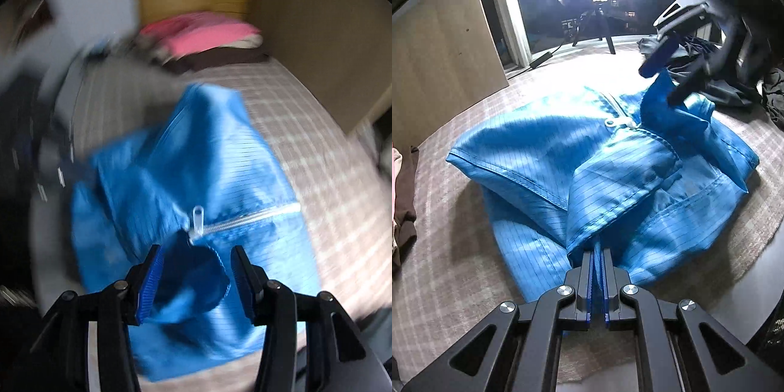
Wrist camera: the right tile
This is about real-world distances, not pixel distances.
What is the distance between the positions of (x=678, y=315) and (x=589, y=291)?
1.62 inches

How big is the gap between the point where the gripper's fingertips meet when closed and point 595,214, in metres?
0.031

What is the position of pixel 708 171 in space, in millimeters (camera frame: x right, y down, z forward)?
(116, -25, 152)

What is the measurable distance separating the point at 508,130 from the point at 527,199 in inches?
2.84

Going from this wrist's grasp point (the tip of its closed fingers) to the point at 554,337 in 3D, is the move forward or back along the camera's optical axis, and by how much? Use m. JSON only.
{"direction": "back", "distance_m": 0.078}

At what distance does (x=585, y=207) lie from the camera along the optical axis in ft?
0.393

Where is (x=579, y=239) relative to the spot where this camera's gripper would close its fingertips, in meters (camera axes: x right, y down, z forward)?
(-0.010, -0.013, -0.018)

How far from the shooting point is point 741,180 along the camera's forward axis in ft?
0.456

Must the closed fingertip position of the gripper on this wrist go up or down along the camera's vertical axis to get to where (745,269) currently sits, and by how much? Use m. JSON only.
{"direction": "down", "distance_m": 0.036}

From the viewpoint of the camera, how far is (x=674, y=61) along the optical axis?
0.294 metres

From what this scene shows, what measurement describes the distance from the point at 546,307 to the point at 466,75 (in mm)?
502

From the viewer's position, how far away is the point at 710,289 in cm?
12.7

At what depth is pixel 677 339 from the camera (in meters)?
0.052

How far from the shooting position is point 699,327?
0.158 ft

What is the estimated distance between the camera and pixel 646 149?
13.6 cm

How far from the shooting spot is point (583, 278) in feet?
0.281

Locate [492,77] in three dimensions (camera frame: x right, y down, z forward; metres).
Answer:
(-0.243, -0.298, 0.352)

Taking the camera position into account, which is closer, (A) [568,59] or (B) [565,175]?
(B) [565,175]

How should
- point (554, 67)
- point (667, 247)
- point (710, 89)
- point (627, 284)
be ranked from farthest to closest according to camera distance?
point (554, 67) → point (710, 89) → point (667, 247) → point (627, 284)

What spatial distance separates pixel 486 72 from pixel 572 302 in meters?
0.502

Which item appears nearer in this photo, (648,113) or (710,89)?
(648,113)

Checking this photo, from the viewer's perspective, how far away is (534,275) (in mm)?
119

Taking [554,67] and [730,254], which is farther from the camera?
[554,67]

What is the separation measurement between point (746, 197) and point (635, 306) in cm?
20.7

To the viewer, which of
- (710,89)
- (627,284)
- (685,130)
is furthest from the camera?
(710,89)

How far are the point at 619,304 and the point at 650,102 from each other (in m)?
0.176

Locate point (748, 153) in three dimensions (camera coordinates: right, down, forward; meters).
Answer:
(0.202, -0.057, 0.166)
